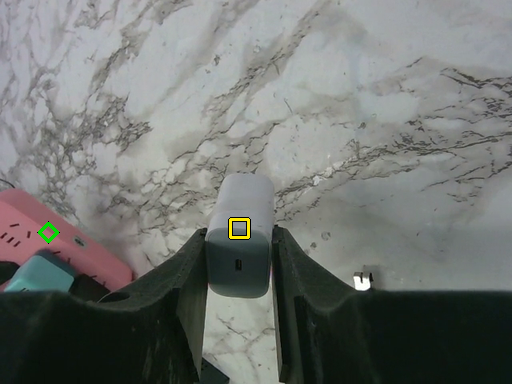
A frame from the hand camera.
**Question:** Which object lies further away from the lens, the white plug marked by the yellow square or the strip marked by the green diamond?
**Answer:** strip

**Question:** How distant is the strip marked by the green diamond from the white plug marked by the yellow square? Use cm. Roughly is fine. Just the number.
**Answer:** 25

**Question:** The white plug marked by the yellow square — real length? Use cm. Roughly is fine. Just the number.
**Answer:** 6

